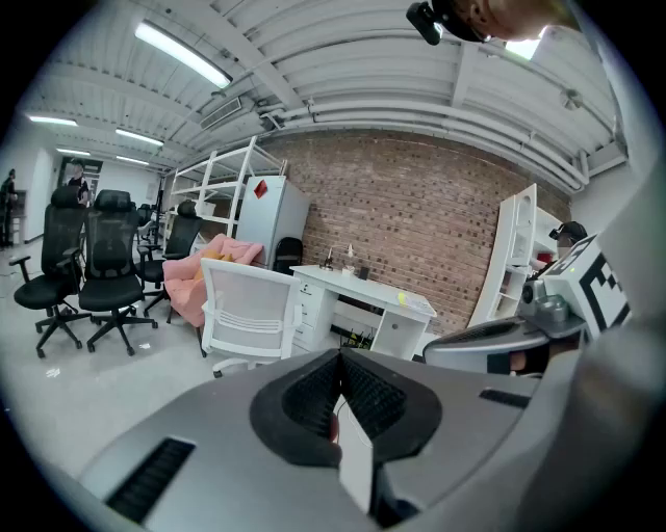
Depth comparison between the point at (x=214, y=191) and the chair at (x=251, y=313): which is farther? the point at (x=214, y=191)
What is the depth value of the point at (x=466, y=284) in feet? 4 feet
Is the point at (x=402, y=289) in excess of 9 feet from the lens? no
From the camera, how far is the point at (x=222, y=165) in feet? 7 feet
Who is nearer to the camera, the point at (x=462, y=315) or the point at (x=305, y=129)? the point at (x=462, y=315)
